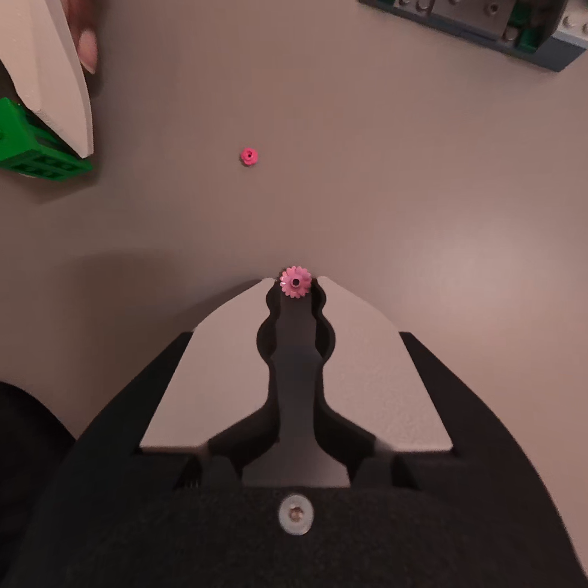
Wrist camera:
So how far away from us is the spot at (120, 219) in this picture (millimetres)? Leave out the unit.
151
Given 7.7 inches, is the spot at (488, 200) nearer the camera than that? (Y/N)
Y
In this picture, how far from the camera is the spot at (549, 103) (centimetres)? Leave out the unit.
13.9
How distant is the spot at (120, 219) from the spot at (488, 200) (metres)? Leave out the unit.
0.177
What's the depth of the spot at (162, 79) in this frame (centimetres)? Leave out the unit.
14.7
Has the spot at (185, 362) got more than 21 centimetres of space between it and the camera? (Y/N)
N
